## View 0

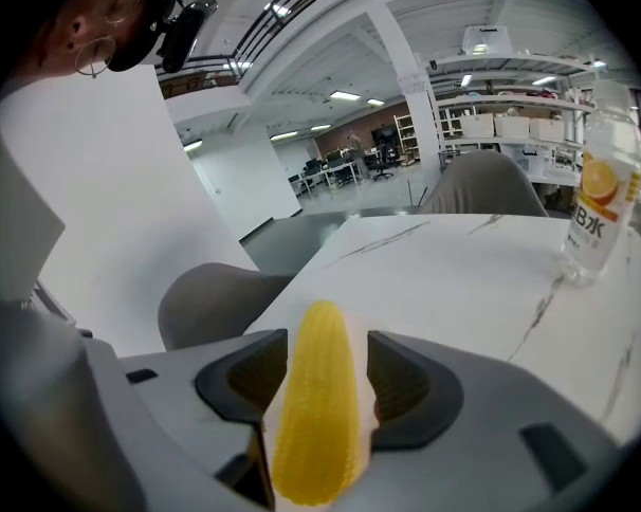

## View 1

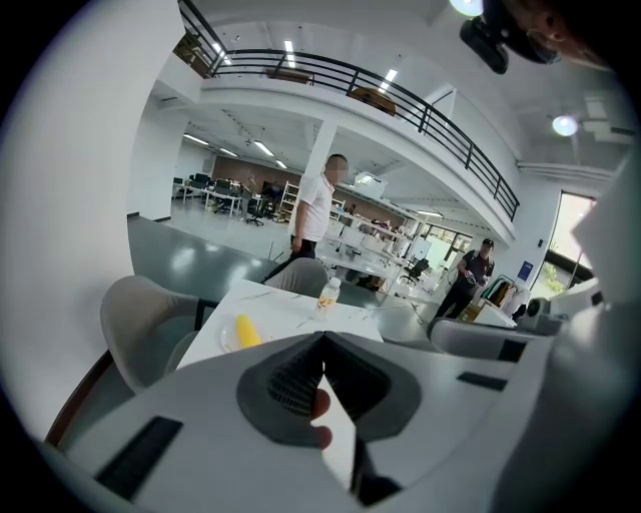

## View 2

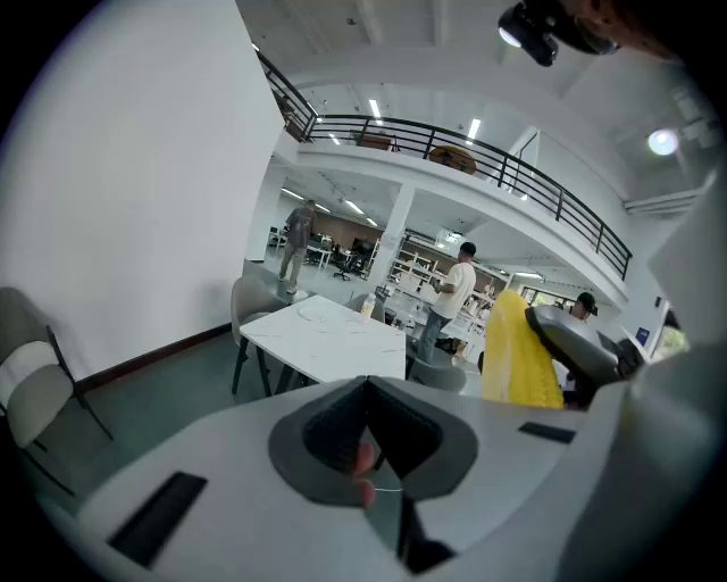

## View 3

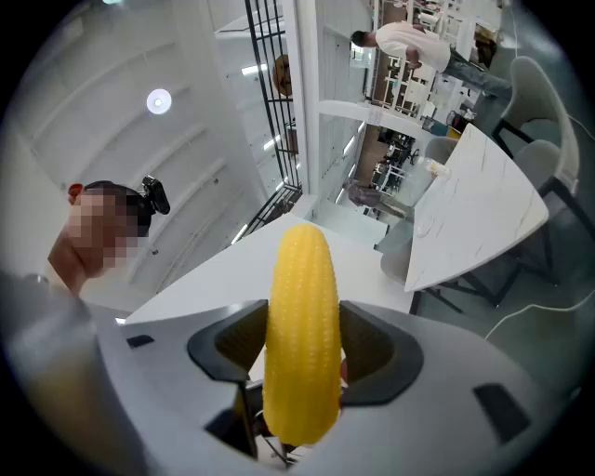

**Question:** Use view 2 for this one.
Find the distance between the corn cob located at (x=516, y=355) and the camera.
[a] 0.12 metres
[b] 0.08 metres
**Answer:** b

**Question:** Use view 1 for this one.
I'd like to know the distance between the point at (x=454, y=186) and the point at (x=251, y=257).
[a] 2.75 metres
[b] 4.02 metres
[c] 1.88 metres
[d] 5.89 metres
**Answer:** b

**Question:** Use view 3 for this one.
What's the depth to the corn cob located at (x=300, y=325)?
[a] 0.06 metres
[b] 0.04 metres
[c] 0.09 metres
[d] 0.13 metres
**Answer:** c

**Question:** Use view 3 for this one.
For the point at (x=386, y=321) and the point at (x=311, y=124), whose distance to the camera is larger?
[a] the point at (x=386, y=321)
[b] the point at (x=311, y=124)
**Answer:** b

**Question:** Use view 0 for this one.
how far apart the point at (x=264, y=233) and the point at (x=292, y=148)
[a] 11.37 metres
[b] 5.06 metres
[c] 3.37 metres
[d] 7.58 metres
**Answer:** c

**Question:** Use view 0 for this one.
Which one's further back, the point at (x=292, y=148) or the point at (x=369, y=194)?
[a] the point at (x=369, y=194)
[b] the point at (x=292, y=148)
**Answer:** b

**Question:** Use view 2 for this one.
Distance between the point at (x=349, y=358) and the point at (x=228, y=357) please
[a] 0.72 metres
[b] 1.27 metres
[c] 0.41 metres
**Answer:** b

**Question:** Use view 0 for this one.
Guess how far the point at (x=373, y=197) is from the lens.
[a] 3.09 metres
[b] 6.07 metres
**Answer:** a

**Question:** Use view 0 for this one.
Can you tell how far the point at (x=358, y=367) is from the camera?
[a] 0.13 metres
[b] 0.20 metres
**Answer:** a

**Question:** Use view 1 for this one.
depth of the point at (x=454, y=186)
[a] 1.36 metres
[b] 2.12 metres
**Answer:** b

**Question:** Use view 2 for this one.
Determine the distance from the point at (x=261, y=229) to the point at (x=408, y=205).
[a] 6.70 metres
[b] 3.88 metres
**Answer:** b

